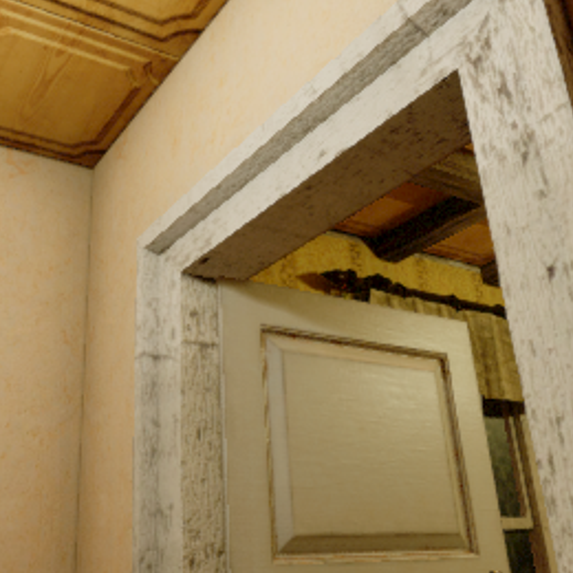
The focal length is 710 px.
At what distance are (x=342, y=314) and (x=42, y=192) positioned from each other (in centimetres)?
137

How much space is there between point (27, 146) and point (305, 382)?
1561mm

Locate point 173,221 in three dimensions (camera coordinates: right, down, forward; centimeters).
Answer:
(-35, -20, 212)

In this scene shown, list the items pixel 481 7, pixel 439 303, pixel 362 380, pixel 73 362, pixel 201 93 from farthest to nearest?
pixel 439 303
pixel 73 362
pixel 362 380
pixel 201 93
pixel 481 7

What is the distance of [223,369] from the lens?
208 centimetres

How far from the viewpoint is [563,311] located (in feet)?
3.52

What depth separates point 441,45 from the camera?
137cm

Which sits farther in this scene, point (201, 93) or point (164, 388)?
point (201, 93)

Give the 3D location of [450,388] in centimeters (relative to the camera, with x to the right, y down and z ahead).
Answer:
(59, 37, 265)

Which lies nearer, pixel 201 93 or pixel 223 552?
pixel 223 552

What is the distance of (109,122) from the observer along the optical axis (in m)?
2.74

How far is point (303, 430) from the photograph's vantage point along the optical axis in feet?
7.16

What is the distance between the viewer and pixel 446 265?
14.1 feet

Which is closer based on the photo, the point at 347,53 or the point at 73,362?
the point at 347,53

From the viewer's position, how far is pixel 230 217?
76.2 inches

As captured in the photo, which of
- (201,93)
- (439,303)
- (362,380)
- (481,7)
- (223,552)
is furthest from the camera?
(439,303)

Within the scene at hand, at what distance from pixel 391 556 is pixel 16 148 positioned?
2.11 meters

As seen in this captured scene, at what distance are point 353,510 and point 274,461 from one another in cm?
30

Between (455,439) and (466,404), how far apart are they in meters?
0.15

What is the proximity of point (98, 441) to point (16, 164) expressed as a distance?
1209mm

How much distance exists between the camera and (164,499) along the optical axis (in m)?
1.99

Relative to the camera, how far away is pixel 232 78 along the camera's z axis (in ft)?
6.82

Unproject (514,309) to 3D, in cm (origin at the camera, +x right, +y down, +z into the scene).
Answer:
(35, 3, 114)
